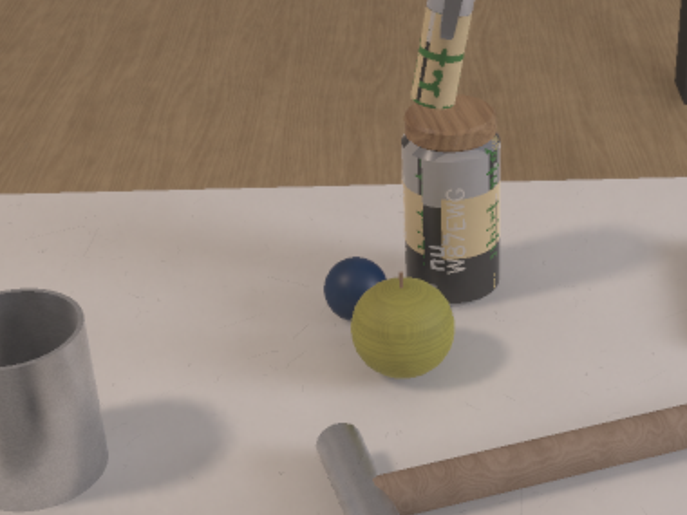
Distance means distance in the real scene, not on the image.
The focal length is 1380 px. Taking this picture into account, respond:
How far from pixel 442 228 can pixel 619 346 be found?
0.14 meters

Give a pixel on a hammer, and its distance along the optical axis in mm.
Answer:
[568,456], 757 mm

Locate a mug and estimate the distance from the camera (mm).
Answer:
(22, 409), 741 mm

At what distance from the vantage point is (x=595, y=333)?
894mm

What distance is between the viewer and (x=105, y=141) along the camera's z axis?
2.73 metres

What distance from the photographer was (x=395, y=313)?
2.719ft

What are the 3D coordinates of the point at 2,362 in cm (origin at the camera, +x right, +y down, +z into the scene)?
(-19.7, 6.1, 81.2)

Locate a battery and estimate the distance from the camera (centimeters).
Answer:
(438, 49), 42.7 centimeters

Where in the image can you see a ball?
[349,284]

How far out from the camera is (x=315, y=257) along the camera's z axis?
99.5cm

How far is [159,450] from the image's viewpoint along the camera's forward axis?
0.81m

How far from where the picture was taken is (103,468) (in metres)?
0.80

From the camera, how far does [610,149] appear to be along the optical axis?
8.512ft

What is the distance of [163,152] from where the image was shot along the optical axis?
8.773 ft

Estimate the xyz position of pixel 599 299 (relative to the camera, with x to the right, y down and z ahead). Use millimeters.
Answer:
(173, 28, 928)
